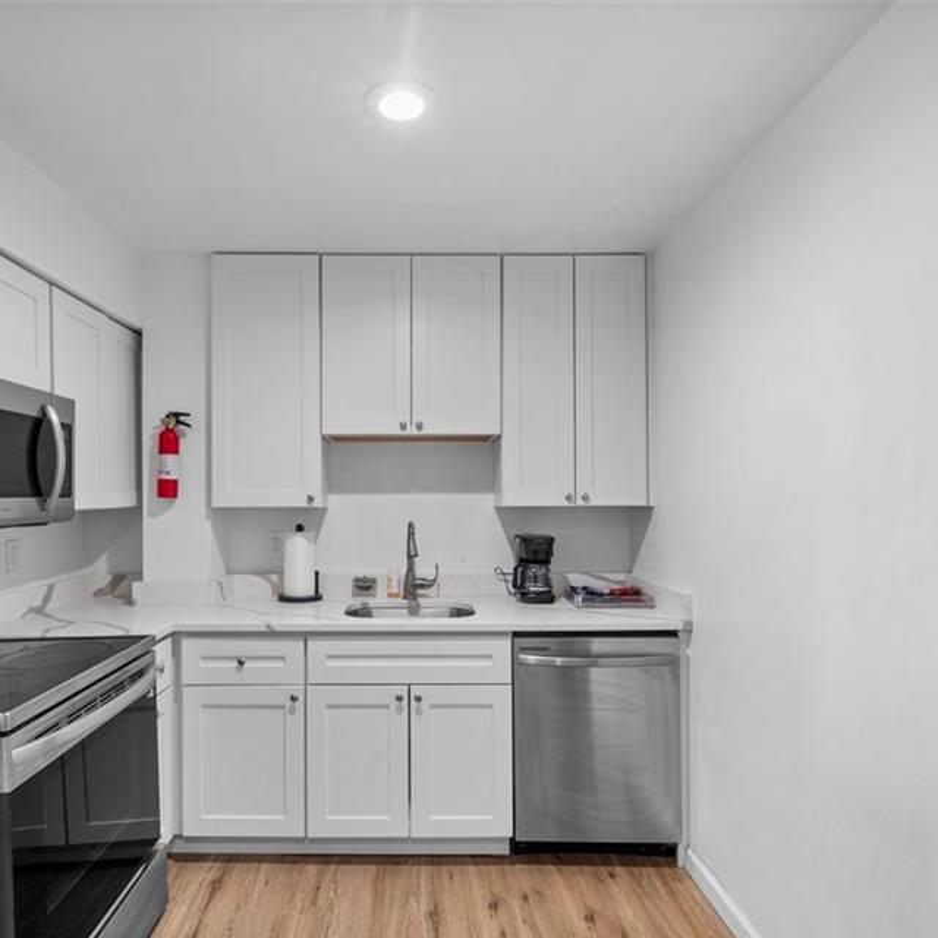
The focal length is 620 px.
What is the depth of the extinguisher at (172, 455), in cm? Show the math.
Edges: (177, 411), (161, 500)
Physical size ~ 37.0 cm
Apparent size = sqrt((177 - 161)**2 + (500 - 411)**2) = 90 px
Depth = focal length * physical size / apparent size = 620 * 37.0 / 90 = 254.9 cm
